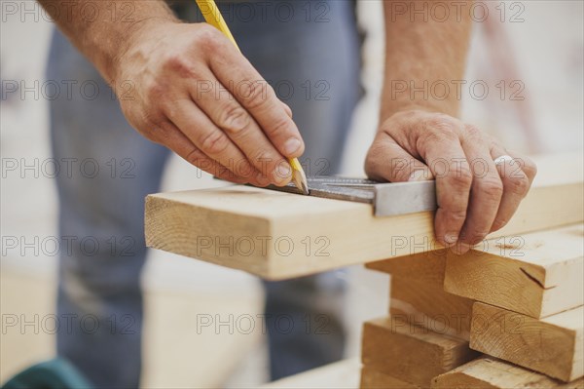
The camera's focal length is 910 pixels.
Find the real distance, not the image one, between the wooden plank near x=324, y=226 and the metal carpenter's square near x=373, y=194. Roughly is fine.
about 6 cm
Estimate the distance from the camera to the wooden plank near x=324, y=226. Roughly is fine.
about 62 cm
Where along the depth axis is the metal carpenter's square, counting from the camera? Roughly is fine.
about 65 cm
